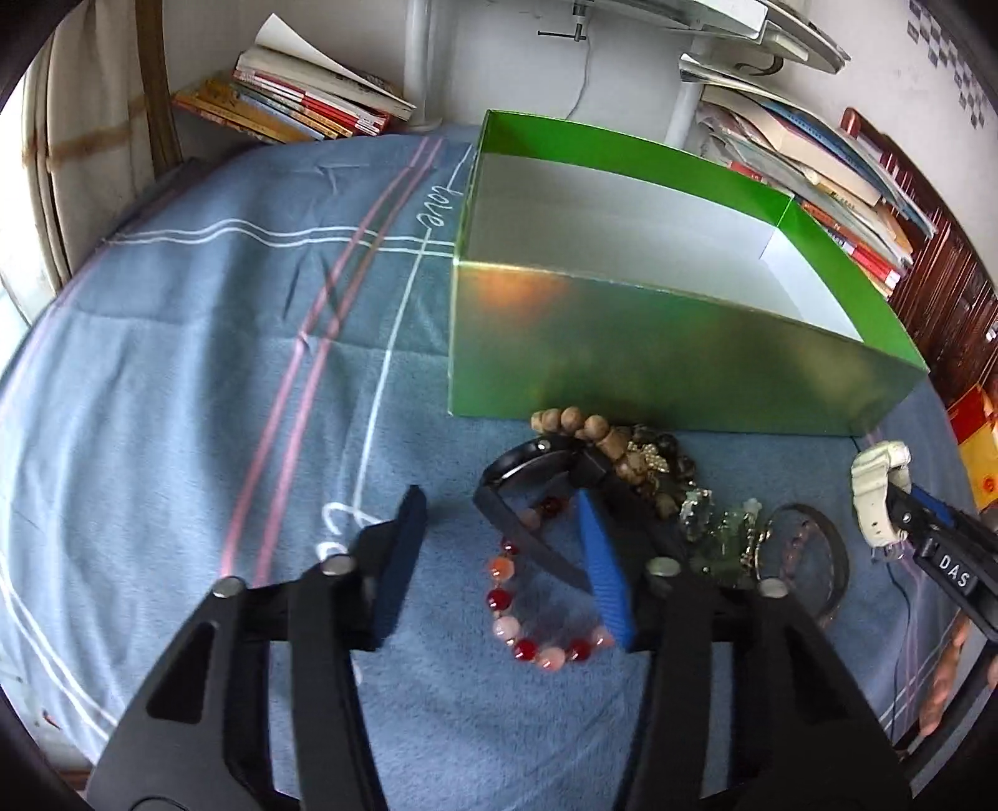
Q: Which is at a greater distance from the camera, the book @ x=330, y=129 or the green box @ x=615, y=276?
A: The book
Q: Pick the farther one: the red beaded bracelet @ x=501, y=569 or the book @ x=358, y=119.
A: The book
